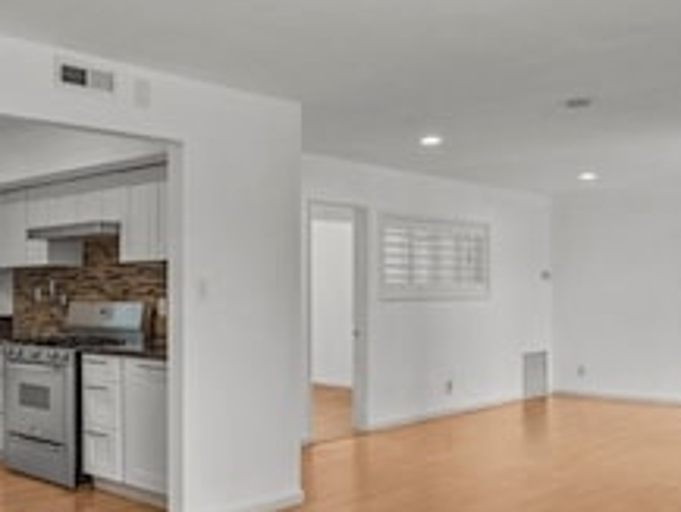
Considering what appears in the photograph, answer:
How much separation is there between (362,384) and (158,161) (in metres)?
3.33

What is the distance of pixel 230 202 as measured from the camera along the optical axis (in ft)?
16.0

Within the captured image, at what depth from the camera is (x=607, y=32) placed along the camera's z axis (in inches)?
160

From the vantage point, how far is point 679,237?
9.92 m

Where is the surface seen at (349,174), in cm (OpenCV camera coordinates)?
(3, -74, 786)

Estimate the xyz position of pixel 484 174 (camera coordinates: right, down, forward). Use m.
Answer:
(1.37, -0.81, 8.77)

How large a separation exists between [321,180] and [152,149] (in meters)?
2.81

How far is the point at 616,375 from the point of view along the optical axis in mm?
10299

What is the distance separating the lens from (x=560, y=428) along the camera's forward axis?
824cm

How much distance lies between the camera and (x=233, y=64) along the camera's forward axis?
4.32 m

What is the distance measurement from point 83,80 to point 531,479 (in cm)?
410

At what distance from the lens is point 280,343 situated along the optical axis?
5203mm

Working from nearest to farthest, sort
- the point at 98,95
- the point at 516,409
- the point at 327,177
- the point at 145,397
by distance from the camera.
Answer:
the point at 98,95, the point at 145,397, the point at 327,177, the point at 516,409

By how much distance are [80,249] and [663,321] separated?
21.6 ft

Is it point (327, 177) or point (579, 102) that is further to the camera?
point (327, 177)

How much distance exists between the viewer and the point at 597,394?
10435mm

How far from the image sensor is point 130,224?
562cm

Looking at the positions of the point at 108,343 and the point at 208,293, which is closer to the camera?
the point at 208,293

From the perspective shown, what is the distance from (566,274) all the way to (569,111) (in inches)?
204

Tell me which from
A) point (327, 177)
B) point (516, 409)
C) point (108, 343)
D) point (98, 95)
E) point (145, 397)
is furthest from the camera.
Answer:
point (516, 409)

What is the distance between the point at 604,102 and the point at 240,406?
2.95 meters

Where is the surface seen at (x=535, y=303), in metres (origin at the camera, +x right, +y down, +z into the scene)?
(2.24, 0.58, 10.57)

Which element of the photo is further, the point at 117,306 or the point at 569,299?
the point at 569,299
